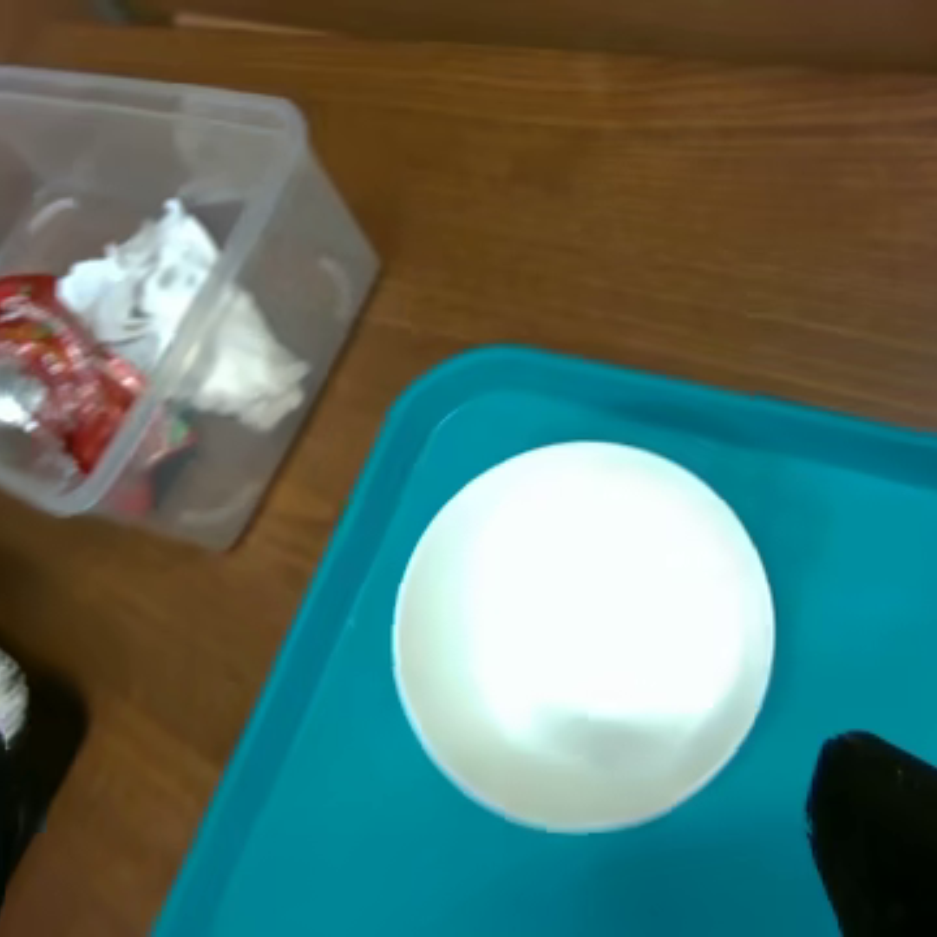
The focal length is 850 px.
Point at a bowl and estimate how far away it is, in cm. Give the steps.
Location: (586, 607)
Edge pixels: (583, 443), (583, 831)
Apparent span = 831 - 443 = 388 px
Real span ≈ 11.9 cm
Depth = focal length * real span / apparent span = 850 * 11.9 / 388 = 26.1 cm
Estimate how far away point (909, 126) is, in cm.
33.0
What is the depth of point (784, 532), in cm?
29.1
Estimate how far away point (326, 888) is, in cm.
31.1
